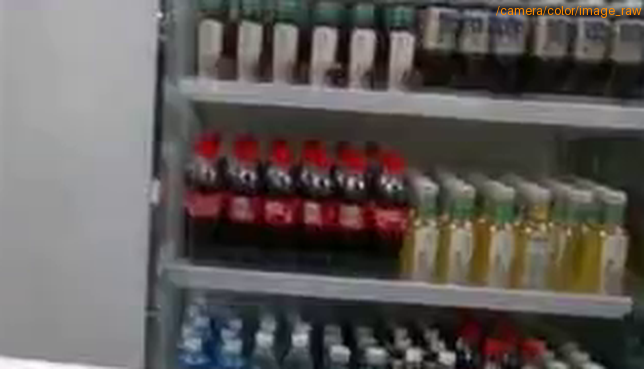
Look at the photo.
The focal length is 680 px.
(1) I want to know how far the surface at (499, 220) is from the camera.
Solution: 136 centimeters
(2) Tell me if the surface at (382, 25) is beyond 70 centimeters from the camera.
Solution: yes
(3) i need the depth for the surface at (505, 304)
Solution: 133 centimeters
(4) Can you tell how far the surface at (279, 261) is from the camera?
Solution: 134 centimeters
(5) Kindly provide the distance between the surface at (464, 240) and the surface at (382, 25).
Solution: 45 centimeters
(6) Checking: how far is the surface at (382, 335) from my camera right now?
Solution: 149 centimeters
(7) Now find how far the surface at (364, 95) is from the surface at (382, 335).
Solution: 53 centimeters
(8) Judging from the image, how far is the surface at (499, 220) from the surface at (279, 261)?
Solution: 43 centimeters
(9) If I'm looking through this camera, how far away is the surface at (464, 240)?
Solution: 135 centimeters
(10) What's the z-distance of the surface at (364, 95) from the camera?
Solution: 131 centimeters
